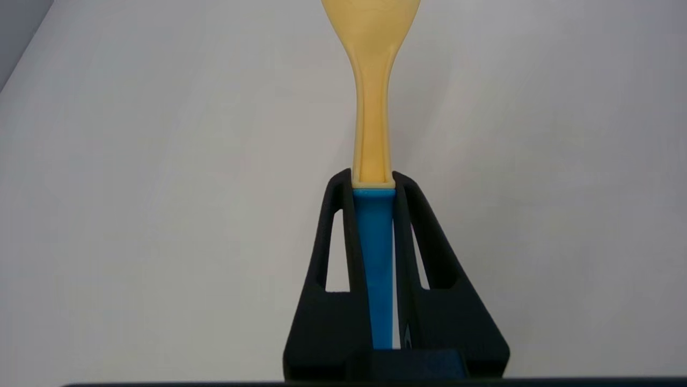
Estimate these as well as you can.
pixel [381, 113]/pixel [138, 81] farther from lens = pixel [138, 81]
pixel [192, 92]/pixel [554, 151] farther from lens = pixel [192, 92]
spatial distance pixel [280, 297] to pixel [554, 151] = 20.7 centimeters
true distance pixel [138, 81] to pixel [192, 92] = 4.9 centimeters
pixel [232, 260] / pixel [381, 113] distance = 17.2 centimeters
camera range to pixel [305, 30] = 26.0 centimeters
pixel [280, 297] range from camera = 23.7 centimeters
